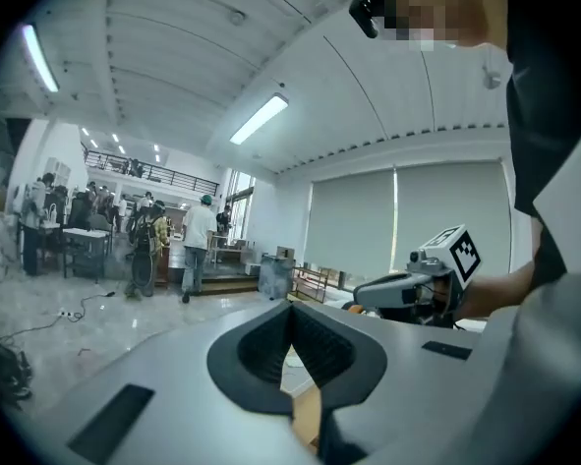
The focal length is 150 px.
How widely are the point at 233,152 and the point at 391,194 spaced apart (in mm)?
3255

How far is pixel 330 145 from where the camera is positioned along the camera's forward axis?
236.9 cm

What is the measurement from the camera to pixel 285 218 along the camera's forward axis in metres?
3.592

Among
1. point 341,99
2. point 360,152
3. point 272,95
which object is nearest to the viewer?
point 272,95

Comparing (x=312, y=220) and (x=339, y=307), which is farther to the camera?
(x=312, y=220)

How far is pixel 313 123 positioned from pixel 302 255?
8.103 feet

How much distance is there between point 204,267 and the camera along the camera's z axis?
3179mm

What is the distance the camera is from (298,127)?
2036mm

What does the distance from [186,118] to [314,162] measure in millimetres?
2526

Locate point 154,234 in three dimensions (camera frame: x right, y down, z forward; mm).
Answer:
(-1837, 32, 1601)

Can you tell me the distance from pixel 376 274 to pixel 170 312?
3061 millimetres

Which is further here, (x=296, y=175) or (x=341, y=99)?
(x=296, y=175)

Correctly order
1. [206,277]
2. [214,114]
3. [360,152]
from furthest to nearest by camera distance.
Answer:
[206,277]
[360,152]
[214,114]

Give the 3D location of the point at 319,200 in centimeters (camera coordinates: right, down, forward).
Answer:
(62.4, -68.6, 307.0)

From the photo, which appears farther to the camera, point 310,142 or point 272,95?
point 310,142

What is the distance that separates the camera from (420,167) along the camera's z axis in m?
1.770

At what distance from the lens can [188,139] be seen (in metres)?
2.314

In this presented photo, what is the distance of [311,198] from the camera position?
3235 mm

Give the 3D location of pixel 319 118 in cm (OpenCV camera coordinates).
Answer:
(41.0, -162.3, 179.1)

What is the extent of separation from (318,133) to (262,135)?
3.117 ft

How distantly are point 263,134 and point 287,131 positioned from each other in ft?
1.410

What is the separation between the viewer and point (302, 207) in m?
3.256

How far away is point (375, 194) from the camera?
7.505 ft
